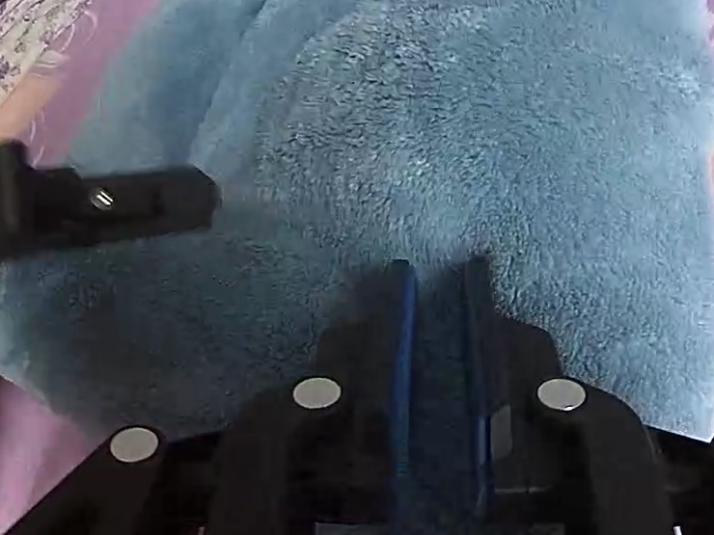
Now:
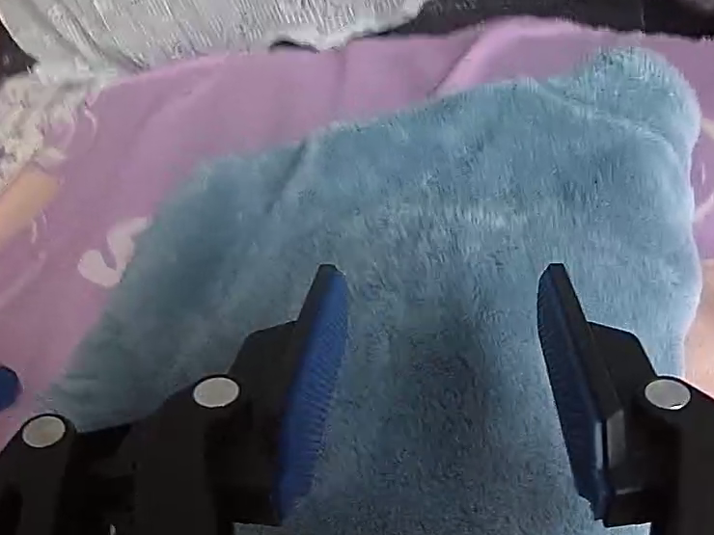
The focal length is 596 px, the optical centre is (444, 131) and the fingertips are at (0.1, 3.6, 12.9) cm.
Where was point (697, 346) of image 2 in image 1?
out of view
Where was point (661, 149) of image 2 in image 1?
out of view
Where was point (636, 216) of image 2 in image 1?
[646, 10]
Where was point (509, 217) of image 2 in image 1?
[491, 10]
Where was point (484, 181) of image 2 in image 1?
out of view
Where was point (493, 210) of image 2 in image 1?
[472, 3]
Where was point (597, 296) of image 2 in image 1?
[609, 105]
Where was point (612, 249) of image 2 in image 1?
[622, 45]
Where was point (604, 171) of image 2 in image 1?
out of view
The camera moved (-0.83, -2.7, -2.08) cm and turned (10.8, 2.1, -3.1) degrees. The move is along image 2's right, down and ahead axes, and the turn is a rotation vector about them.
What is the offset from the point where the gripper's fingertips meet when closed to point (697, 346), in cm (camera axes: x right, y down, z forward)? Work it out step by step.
In image 1: out of view, so can't triangulate
Depth by eye ~ 19.5 cm
Right of the camera ~ 9.3 cm
Down from the camera ~ 8.0 cm
From the fingertips = (right, down, depth) - fingertips = (9.3, 8.0, 19.5) - (0.1, 3.6, 12.9) = (9.2, 4.4, 6.6) cm
Between the fingers? no
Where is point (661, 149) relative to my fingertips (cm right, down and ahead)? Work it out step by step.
In image 1: out of view, so can't triangulate
Depth by eye ~ 21.2 cm
Right of the camera ~ 8.1 cm
Down from the camera ~ 0.7 cm
From the fingertips = (right, down, depth) - fingertips = (8.1, 0.7, 21.2) - (0.1, 3.6, 12.9) = (8.0, -2.9, 8.3) cm
Between the fingers? no
